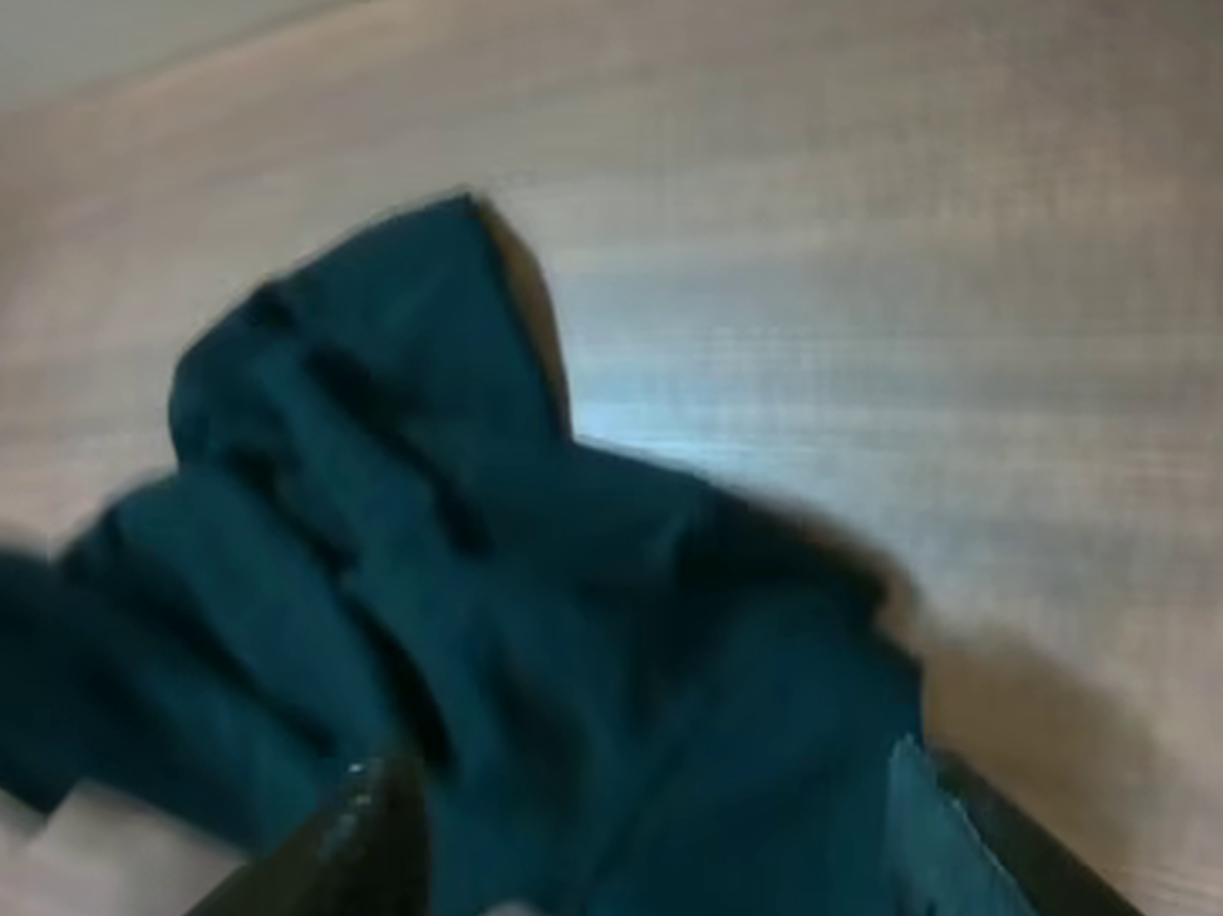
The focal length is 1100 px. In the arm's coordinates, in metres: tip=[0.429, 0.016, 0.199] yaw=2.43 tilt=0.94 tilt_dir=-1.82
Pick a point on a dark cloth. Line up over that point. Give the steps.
Dark cloth: pixel (405, 577)
Going straight down, the gripper lands at: (1136, 814)
Error right in the image ≈ -0.239 m
Error up in the image ≈ 0.081 m
Image right, in the arm's axes = (cos(yaw), sin(yaw)) = (cos(2.43), sin(2.43)) = (-0.757, 0.653)
Image up, in the arm's axes = (-sin(yaw), cos(yaw)) = (-0.653, -0.757)
Move = error right × image right + error up × image up = -0.239 × (-0.757, 0.653) + 0.081 × (-0.653, -0.757) = (0.128, -0.217) m
Goal = tip + move = (0.429, 0.016) + (0.128, -0.217) = (0.557, -0.201) m
Distance to move = √(0.128² + (-0.217)²) = 0.252 m
Lined up before the move (within 0.02 m)? 0.252 ≥ 0.02, so no
